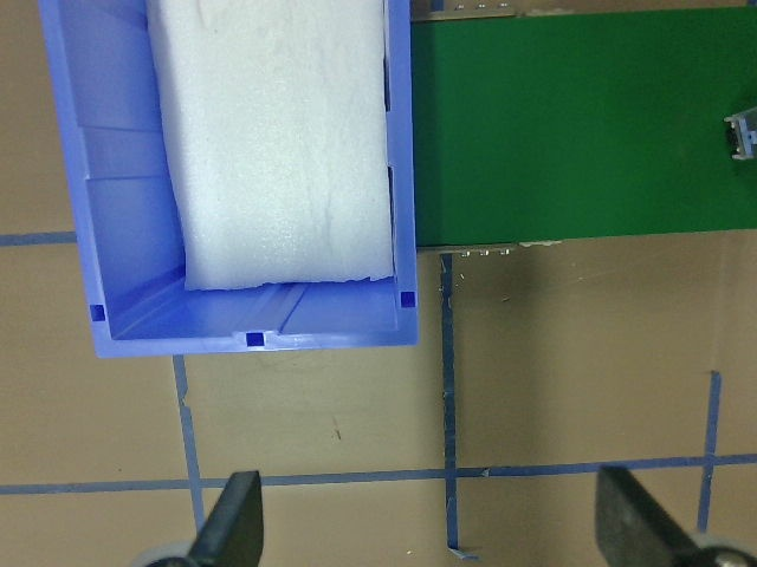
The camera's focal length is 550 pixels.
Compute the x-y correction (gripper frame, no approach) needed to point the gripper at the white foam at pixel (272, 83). 95 millimetres to the left, 178 millimetres up
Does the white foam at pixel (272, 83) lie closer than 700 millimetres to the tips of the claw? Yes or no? yes
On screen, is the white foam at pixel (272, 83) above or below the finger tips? above
